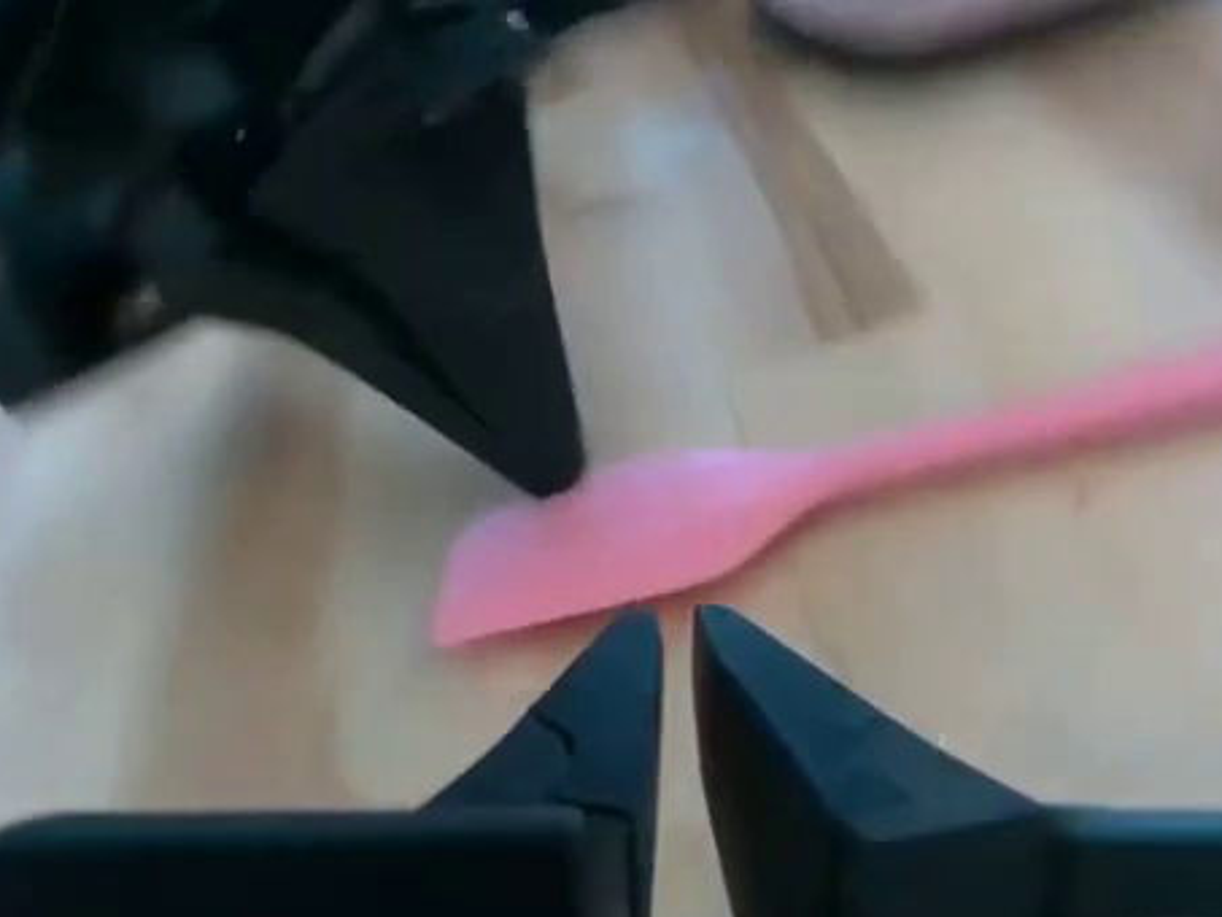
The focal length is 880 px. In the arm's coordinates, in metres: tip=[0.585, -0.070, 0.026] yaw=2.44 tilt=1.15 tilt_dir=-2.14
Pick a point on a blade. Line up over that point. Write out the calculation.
Blade: at (621, 540)
Where the gripper would land: (724, 753)
Gap right in the picture ~ -0.013 m
Gap up in the picture ~ 0.042 m
Picture right, in the arm's axes = (cos(yaw), sin(yaw)) = (cos(2.44), sin(2.44)) = (-0.764, 0.645)
Picture up, in the arm's axes = (-sin(yaw), cos(yaw)) = (-0.645, -0.764)
Move = gap right * picture right + gap up * picture up = -0.013 * (-0.764, 0.645) + 0.042 * (-0.645, -0.764) = (-0.017, -0.040) m
New position = tip + move = (0.585, -0.070) + (-0.017, -0.040) = (0.568, -0.110) m
Distance to move = sqrt((-0.017)**2 + (-0.040)**2) = 0.043 m
Lined up to begin with (within 0.02 m)? 0.043 >= 0.02, so no
